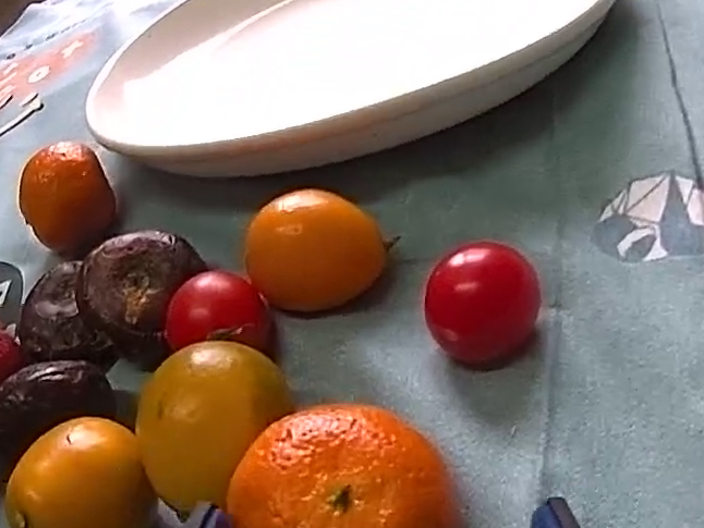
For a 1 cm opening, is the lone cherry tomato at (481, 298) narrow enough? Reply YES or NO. NO.
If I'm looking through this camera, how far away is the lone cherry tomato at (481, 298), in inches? Roughly 6.0 in.
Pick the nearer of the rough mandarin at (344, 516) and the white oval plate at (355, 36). The rough mandarin.
